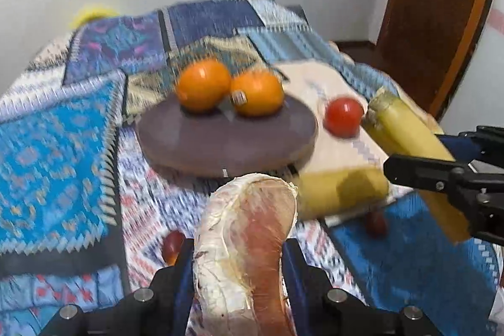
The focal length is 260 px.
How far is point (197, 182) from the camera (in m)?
0.239
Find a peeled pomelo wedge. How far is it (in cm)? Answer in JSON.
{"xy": [249, 217], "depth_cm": 11.4}
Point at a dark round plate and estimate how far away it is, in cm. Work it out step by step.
Location: (221, 143)
Opposite edges: (137, 135), (315, 137)
Apparent size = sqrt((315 - 137)^2 + (137 - 135)^2) = 178 px
True size ≈ 17.9 cm
Distance = focal length * true size / apparent size = 260 * 17.9 / 178 = 26.1 cm
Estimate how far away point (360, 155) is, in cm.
27.6
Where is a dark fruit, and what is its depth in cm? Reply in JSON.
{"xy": [174, 240], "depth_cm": 19.1}
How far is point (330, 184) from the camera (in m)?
0.207
